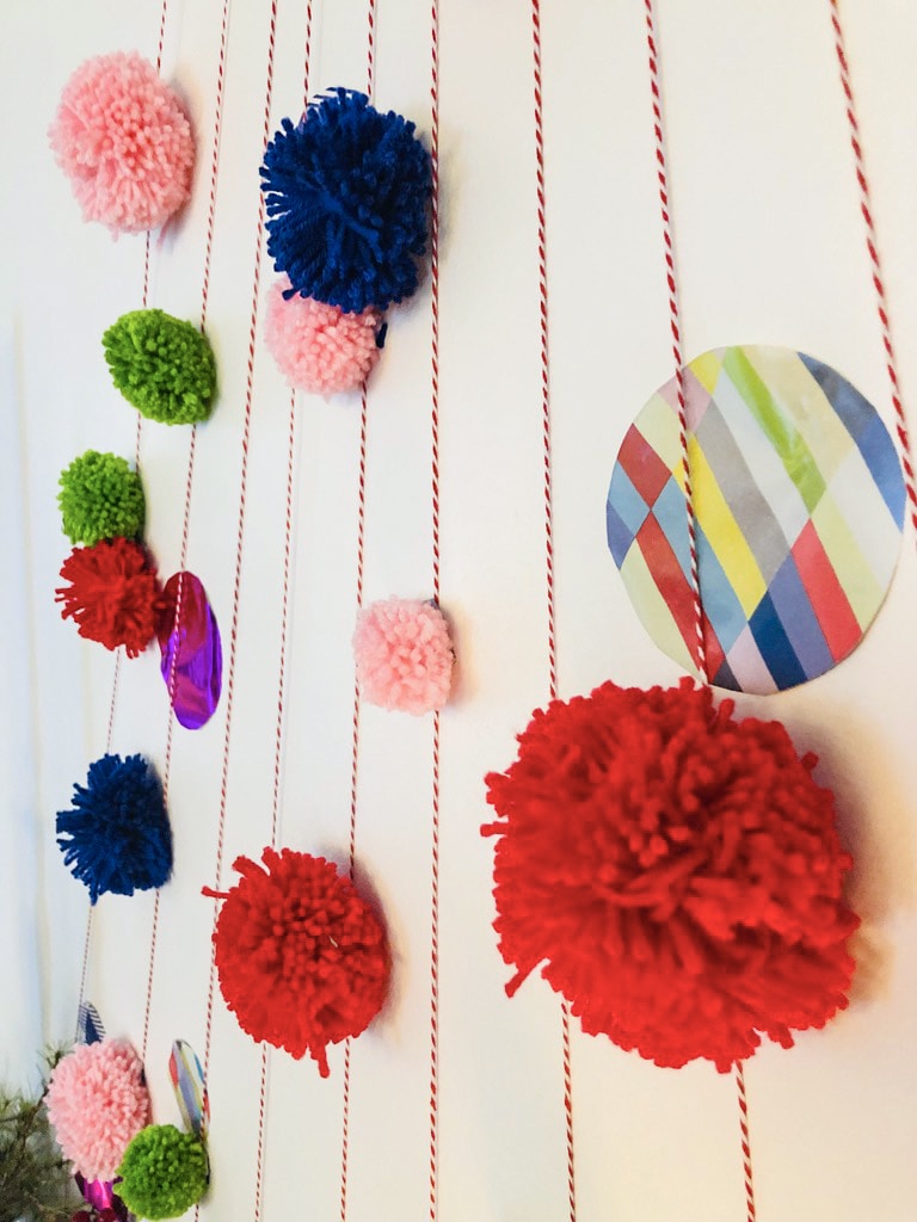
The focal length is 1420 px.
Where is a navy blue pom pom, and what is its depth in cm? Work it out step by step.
Position in the image: (346, 202)
Endpoints: (339, 90), (356, 312)
Span in the image = sqrt((356 - 339)^2 + (312 - 90)^2) = 223 px
Actual span: about 7.1 cm
Distance from the camera = focal length * actual span / span in the image = 1420 * 7.1 / 223 = 45.2 cm
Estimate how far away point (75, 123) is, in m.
0.561
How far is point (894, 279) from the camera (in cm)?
36.0
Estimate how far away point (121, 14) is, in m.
0.646
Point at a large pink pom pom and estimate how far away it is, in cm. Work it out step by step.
Position in the image: (123, 143)
Endpoints: (100, 55), (146, 229)
Span in the image = sqrt((146 - 100)^2 + (229 - 55)^2) = 180 px
Actual span: about 7.2 cm
Distance from the camera = focal length * actual span / span in the image = 1420 * 7.2 / 180 = 56.8 cm
